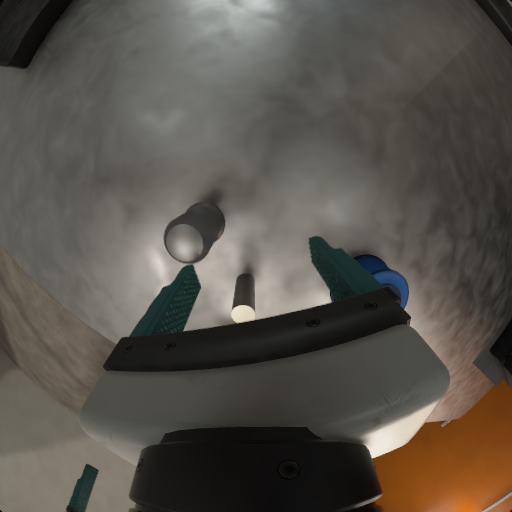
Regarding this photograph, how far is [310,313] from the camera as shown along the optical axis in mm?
71

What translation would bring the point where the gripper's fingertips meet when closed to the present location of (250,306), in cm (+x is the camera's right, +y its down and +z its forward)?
(-0.3, 4.7, 4.2)

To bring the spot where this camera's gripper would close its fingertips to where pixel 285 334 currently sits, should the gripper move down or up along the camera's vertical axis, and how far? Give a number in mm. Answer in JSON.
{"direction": "down", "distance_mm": 18}

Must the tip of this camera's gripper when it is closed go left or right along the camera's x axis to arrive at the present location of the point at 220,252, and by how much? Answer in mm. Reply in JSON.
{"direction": "left", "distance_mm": 45}

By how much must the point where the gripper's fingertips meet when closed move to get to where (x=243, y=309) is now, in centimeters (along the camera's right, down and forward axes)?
(-1.0, 5.1, 4.2)

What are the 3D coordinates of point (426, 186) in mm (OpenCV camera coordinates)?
(267, -109, 255)

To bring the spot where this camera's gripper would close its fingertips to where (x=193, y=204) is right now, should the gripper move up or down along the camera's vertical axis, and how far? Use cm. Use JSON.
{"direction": "up", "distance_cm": 7.1}

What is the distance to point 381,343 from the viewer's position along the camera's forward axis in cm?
4.8

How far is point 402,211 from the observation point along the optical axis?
27.0 centimetres

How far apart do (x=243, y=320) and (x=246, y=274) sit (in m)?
0.079

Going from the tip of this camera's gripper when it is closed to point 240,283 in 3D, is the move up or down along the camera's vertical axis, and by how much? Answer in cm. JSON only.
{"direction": "down", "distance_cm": 2.8}

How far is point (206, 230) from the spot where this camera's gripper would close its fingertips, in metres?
0.053

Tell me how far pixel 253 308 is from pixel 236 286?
52mm

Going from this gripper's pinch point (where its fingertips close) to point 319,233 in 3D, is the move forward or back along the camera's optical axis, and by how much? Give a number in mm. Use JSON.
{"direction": "forward", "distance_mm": 96}

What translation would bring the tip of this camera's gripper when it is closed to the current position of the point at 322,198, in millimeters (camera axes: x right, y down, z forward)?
(89, -81, 79)

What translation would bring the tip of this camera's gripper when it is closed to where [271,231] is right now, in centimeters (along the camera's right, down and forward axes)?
(2.3, -3.8, 9.4)

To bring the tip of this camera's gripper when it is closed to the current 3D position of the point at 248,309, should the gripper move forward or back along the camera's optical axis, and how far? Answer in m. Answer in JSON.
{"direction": "forward", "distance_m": 0.042}

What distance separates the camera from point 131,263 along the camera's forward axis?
293 mm

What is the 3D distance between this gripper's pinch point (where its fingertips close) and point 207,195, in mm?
127

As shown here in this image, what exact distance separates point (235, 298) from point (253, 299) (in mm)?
21
